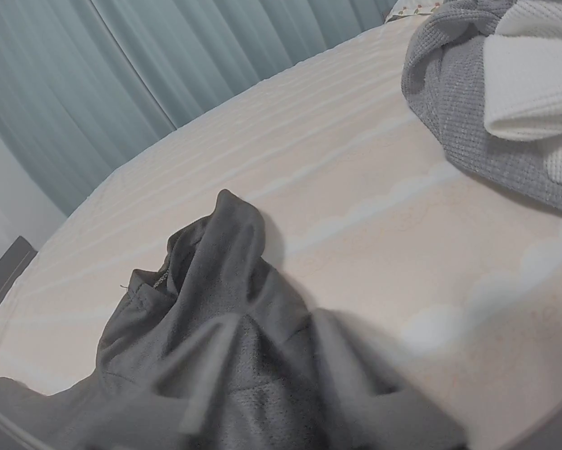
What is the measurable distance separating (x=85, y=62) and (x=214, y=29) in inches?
34.48

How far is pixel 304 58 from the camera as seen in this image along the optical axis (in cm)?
101.3

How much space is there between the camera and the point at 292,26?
907 millimetres

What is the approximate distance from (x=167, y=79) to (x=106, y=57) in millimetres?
438

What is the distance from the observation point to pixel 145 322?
0.374ft

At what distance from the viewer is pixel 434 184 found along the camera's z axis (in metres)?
0.123

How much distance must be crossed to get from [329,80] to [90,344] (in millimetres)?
501

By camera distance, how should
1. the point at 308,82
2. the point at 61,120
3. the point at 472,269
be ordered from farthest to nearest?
1. the point at 61,120
2. the point at 308,82
3. the point at 472,269

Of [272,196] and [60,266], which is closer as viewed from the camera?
[272,196]

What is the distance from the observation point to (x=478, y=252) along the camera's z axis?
8.7 centimetres

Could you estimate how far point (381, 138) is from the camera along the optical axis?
0.582ft

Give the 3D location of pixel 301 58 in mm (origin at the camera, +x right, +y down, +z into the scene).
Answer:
(116, -842, 1014)

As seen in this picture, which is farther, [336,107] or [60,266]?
[60,266]

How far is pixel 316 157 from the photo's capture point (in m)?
0.202

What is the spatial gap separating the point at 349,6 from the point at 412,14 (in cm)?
49.3

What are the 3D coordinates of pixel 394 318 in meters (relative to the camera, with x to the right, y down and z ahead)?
(0.047, 0.039, 0.089)

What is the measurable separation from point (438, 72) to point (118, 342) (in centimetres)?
27.0

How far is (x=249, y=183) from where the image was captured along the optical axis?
22.7 centimetres

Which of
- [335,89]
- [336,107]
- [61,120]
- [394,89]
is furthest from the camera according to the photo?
[61,120]

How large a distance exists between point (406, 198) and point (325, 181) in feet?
0.203

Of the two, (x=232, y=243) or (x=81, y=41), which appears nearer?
(x=232, y=243)

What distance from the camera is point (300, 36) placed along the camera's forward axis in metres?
0.941

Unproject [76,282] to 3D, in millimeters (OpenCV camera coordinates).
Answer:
(-292, 93, 267)
